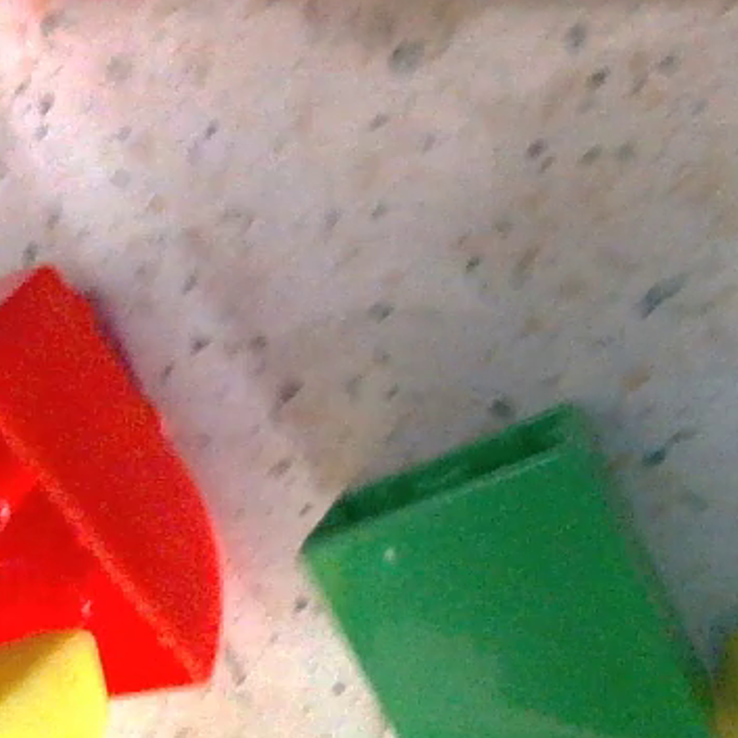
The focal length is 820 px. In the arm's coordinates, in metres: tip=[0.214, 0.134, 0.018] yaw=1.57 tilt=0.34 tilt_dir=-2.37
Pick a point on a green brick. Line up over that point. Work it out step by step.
Green brick: at (490, 582)
Spot straight below the gripper: (406, 669)
Error right in the picture ≈ 0.010 m
Error up in the picture ≈ 0.014 m
Picture right, in the arm's axes = (cos(yaw), sin(yaw)) = (cos(1.57), sin(1.57)) = (0.001, 1.000)
Picture up, in the arm's axes = (-sin(yaw), cos(yaw)) = (-1.000, 0.001)
Move = error right × picture right + error up × picture up = 0.010 × (0.001, 1.000) + 0.014 × (-1.000, 0.001) = (-0.014, 0.010) m
Goal = tip + move = (0.214, 0.134) + (-0.014, 0.010) = (0.200, 0.144) m
Distance to move = √((-0.014)² + 0.010²) = 0.017 m
Already lined up (within 0.02 m)? 0.017 < 0.02, so yes
